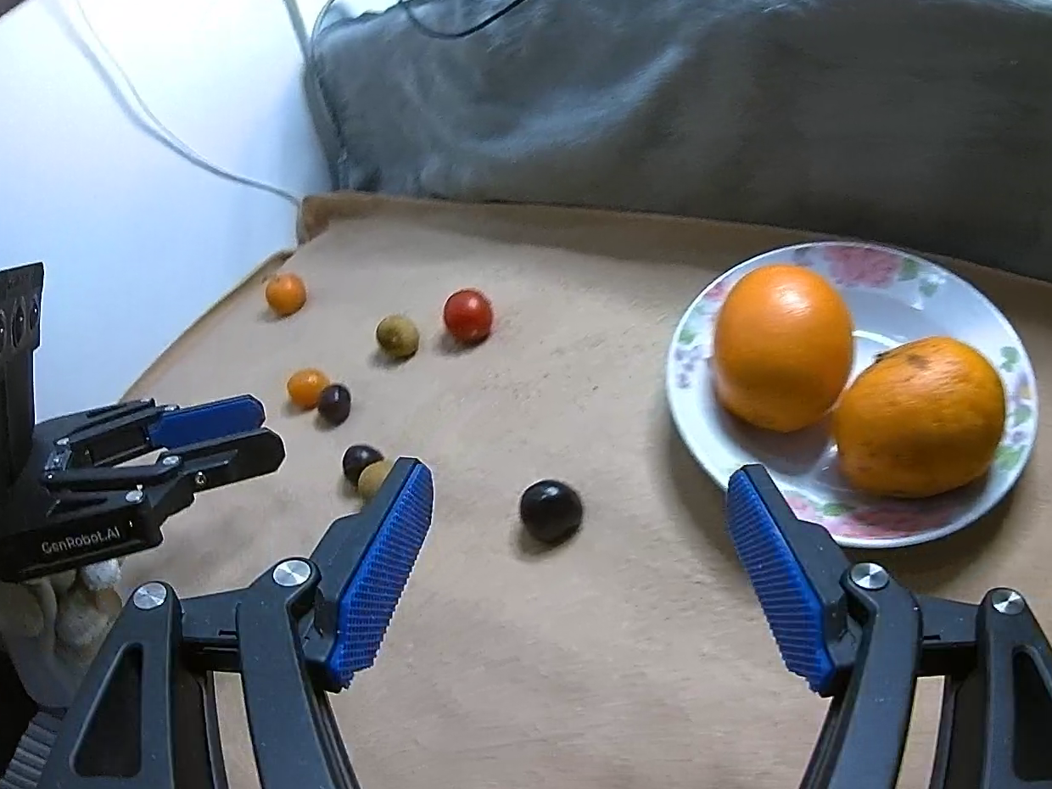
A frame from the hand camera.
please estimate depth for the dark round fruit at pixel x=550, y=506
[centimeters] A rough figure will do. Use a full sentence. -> In camera coordinates, the dark round fruit at pixel x=550, y=506 has a depth of 20 cm.
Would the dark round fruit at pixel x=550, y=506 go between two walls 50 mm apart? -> Yes.
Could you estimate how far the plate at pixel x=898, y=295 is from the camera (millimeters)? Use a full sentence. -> The plate at pixel x=898, y=295 lies at roughly 246 mm from the camera.
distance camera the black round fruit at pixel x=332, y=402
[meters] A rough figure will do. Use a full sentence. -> From where the picture was taken, the black round fruit at pixel x=332, y=402 is about 0.29 m away.
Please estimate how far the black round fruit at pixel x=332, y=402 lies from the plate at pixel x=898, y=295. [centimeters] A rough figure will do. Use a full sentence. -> The black round fruit at pixel x=332, y=402 and the plate at pixel x=898, y=295 are 33 cm apart.
